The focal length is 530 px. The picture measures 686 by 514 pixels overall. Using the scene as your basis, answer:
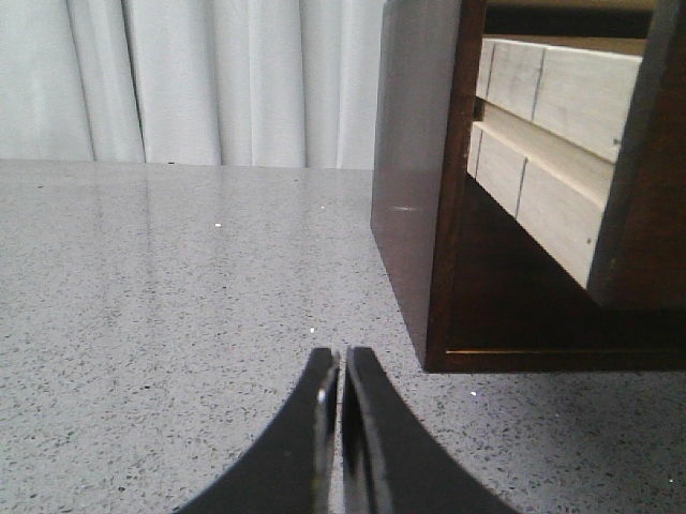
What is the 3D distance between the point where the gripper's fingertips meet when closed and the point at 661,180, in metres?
0.089

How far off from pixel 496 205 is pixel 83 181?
0.549 meters

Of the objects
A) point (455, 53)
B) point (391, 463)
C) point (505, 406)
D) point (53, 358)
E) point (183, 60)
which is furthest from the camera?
point (183, 60)

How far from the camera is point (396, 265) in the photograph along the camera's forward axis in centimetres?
38.4

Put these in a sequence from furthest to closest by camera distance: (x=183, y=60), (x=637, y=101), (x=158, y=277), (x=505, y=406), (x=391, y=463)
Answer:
(x=183, y=60) > (x=158, y=277) > (x=505, y=406) > (x=637, y=101) > (x=391, y=463)

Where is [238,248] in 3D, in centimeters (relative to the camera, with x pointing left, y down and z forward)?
(9.3, 1.2, 46.5)

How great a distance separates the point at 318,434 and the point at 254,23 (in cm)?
67.4

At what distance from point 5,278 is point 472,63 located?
361mm

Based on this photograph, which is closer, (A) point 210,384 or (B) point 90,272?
(A) point 210,384

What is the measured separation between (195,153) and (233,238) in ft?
0.989

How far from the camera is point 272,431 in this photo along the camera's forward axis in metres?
0.079

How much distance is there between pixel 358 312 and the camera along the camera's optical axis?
36.2cm

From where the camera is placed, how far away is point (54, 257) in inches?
17.10

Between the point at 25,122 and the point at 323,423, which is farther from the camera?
the point at 25,122

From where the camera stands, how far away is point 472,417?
266mm

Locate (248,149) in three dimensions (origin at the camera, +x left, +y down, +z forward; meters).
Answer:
(0.135, -0.122, 0.746)

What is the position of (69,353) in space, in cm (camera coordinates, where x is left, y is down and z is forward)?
(15.8, 6.8, 30.6)

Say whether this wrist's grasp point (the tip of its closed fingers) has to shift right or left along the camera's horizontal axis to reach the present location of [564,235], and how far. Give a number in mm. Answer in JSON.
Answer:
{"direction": "right", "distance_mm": 67}

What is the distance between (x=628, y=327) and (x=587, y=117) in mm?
193

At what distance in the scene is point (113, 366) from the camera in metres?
0.295

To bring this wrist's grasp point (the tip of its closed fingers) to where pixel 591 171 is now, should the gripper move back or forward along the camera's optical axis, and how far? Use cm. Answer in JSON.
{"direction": "forward", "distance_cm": 3.0}

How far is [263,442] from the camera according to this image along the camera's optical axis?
76mm

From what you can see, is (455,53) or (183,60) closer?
(455,53)

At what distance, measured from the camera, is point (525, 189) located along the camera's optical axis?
190 millimetres

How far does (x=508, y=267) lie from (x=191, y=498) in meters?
0.184

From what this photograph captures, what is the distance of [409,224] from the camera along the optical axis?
13.22 inches

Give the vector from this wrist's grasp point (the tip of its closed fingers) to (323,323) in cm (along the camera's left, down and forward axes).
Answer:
(1.3, 2.5, 23.0)
